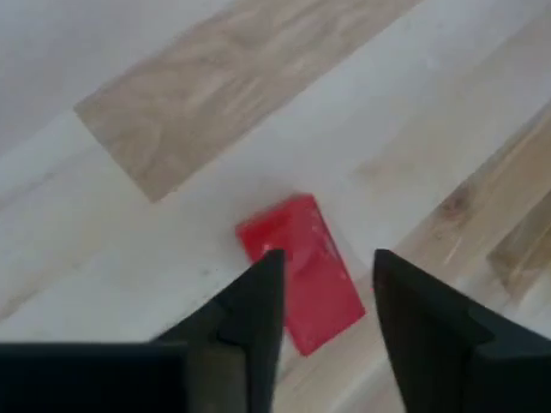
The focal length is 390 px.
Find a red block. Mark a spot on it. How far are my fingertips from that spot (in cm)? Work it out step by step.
Where the fingertips would meet: pixel (331, 264), depth ≈ 10.9 cm
Red block: pixel (323, 305), depth ≈ 16.6 cm
Forward = object depth - fingertip depth = 16.6 - 10.9 = 5.7 cm
Right of the fingertips ≈ 0.2 cm
Down from the fingertips ≈ 2.7 cm
Total distance = sqrt(forward^2 + right^2 + down^2) = sqrt(5.7^2 + 0.2^2 + 2.7^2) = 6.3 cm
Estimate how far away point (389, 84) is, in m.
0.187
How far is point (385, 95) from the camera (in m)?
0.187
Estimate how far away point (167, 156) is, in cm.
15.6
